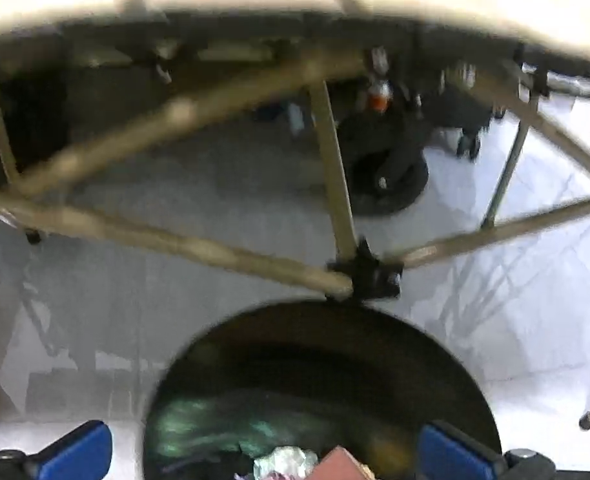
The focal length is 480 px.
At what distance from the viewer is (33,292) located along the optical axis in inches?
26.43

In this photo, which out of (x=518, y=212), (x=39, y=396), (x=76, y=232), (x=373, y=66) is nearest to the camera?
(x=373, y=66)

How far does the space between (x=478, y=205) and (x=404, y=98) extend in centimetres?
29.1

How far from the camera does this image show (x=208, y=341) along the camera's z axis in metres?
0.307

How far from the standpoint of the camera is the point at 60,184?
22.5cm

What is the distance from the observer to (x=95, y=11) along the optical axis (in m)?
0.105

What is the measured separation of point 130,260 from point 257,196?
0.859ft

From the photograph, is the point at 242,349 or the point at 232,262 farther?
the point at 242,349

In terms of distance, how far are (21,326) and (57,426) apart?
18.4cm

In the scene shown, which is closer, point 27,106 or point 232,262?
point 232,262

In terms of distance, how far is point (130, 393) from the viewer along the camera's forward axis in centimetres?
56.7

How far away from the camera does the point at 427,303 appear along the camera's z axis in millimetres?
723

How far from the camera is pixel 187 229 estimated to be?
80.0 cm

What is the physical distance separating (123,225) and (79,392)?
1.377 feet

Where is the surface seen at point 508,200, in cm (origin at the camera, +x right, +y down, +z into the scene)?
(45.8, -9.5, 96.4)

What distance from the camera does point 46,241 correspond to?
0.755m

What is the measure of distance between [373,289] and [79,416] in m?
0.434

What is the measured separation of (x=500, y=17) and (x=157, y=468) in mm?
289

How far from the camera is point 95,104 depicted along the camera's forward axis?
1116mm

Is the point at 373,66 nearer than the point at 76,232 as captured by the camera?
Yes

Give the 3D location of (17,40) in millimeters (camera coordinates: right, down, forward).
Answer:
(-68, -53, 100)

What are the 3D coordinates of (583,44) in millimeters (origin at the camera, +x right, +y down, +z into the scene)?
(102, -73, 140)

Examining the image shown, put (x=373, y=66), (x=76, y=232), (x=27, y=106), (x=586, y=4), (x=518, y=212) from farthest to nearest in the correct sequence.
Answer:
(x=518, y=212) > (x=27, y=106) > (x=586, y=4) > (x=76, y=232) > (x=373, y=66)
